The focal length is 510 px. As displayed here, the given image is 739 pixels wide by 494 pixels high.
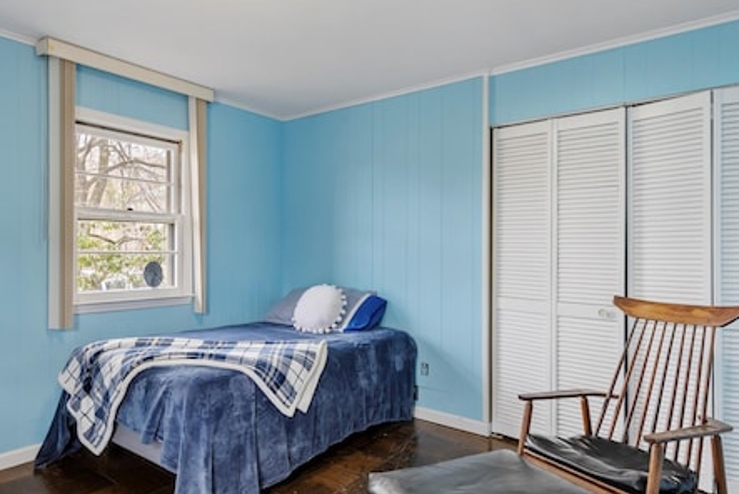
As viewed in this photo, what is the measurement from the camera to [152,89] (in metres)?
3.38

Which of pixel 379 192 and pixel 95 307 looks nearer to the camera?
pixel 95 307

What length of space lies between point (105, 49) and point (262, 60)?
940 mm

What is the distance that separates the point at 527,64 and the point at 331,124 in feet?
5.28

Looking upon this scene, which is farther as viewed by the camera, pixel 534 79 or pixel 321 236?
pixel 321 236

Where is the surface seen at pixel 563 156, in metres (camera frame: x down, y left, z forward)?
(-0.56, -1.16, 3.21)

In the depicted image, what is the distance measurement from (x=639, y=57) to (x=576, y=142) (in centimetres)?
54

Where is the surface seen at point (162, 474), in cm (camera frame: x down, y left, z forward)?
(123, 113, 267)

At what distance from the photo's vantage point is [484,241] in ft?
11.3

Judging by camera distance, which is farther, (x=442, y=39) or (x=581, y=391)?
(x=442, y=39)

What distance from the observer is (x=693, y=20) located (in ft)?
9.12

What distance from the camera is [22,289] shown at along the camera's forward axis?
8.75 feet

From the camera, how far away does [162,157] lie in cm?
356

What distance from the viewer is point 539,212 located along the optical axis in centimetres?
329

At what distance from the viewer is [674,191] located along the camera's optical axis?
2860 millimetres

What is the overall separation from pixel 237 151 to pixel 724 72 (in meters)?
3.18

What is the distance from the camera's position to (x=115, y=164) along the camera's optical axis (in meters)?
3.26

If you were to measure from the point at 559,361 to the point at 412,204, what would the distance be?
142 centimetres

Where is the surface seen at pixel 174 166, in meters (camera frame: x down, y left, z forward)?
(-0.60, 1.45, 3.62)

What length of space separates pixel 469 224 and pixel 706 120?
1373 millimetres

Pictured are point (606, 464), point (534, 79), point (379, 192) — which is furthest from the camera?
point (379, 192)

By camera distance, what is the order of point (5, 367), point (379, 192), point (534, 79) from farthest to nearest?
1. point (379, 192)
2. point (534, 79)
3. point (5, 367)

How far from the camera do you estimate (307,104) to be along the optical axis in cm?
413
